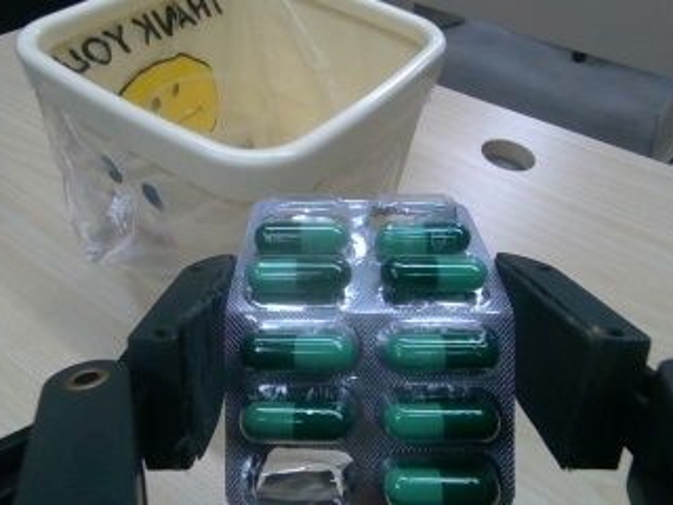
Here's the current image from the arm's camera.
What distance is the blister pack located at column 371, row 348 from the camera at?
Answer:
about 7.9 cm
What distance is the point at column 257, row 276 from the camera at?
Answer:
about 8.1 cm
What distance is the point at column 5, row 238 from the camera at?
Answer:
about 30.3 cm
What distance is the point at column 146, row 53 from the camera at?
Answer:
about 25.6 cm
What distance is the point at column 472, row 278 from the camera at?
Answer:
about 8.3 cm
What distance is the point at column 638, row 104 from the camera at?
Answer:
about 186.4 cm
